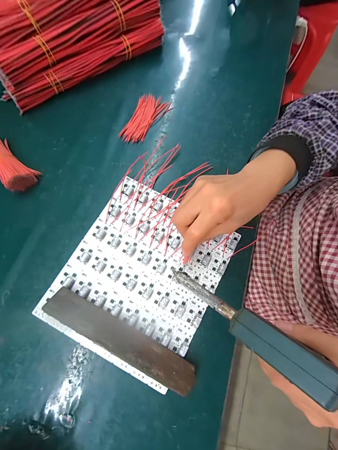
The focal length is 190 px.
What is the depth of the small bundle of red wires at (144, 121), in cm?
33.8
